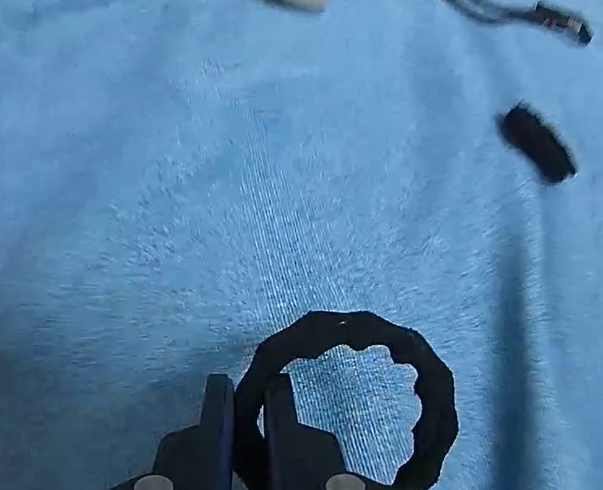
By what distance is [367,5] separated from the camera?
1.013 ft

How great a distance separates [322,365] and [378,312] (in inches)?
1.18

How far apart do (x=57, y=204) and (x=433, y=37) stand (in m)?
0.24

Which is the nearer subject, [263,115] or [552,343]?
[552,343]

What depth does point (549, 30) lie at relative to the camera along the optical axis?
34.5 centimetres

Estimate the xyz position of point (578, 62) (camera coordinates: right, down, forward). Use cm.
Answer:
(21.8, -14.1, 32.6)

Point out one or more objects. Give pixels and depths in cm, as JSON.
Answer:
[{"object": "blue blanket", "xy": [133, 139], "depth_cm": 20.6}]

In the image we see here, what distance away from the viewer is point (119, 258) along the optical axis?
17.4cm

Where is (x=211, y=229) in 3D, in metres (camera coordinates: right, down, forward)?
(-0.034, -0.006, 0.188)

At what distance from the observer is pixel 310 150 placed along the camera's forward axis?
0.719ft

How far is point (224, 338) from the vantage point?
0.16m

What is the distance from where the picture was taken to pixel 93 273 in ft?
0.55

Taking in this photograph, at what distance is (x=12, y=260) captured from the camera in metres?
0.17

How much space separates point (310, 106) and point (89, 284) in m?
0.13

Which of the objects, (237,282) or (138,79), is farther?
(138,79)

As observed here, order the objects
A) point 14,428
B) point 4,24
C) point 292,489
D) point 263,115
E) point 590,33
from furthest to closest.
point 590,33
point 4,24
point 263,115
point 14,428
point 292,489

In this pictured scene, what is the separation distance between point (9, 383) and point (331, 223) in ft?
0.44

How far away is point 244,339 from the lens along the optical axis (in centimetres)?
16.6
